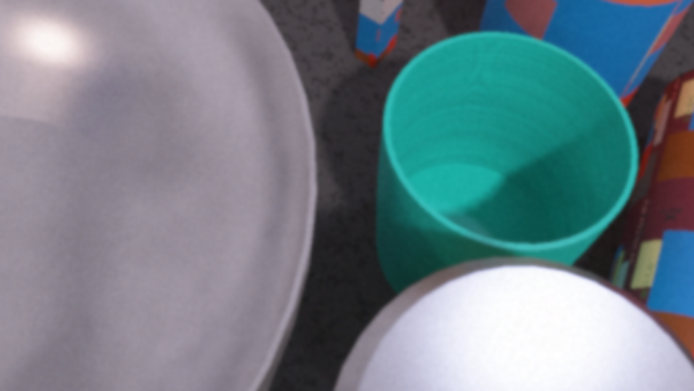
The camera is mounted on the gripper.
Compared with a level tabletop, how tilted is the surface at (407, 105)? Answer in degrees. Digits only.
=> 88
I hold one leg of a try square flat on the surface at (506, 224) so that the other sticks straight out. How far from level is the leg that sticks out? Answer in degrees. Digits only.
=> 90
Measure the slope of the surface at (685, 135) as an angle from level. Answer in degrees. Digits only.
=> 49
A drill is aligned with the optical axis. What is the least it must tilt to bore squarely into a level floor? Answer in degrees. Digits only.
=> 29
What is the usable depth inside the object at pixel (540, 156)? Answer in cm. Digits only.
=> 6.6
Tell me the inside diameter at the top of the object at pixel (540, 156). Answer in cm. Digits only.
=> 6.7
